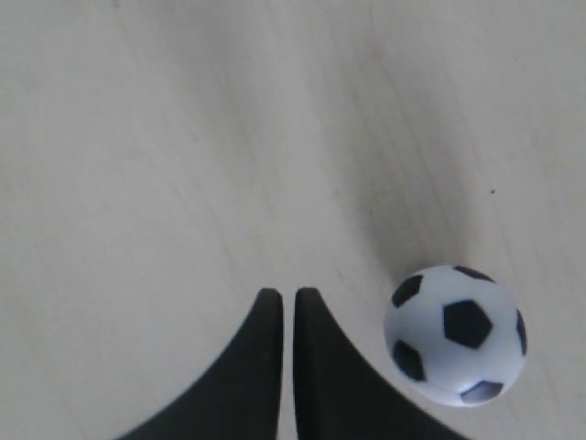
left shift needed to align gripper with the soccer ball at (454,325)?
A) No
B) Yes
A
